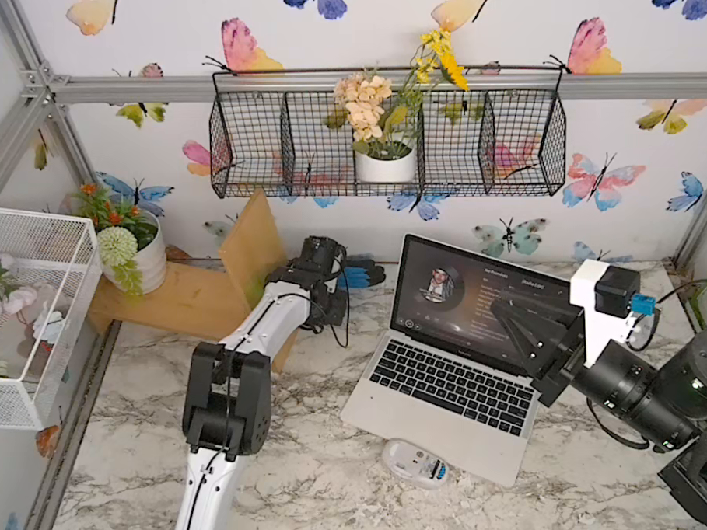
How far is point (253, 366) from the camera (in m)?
0.68
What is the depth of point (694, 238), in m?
1.20
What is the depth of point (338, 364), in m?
1.07
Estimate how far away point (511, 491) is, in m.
0.92
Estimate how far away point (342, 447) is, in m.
0.97
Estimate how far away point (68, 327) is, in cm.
71.8
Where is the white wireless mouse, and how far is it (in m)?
(406, 458), 0.922 m
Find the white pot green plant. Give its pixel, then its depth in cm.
(131, 248), 95.6 cm
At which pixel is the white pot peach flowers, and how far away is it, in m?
(386, 124), 0.879 m
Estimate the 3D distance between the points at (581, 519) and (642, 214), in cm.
62.5
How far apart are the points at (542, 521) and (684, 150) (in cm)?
69.2
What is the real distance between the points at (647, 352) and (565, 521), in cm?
38.7
